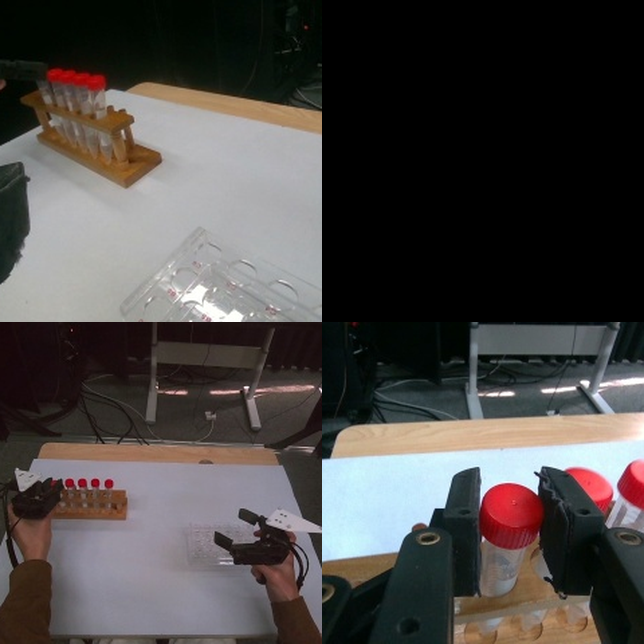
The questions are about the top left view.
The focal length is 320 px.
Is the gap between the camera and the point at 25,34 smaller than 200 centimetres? Yes
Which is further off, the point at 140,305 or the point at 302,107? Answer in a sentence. The point at 302,107 is further away.
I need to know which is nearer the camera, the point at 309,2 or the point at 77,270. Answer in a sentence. That's the point at 77,270.
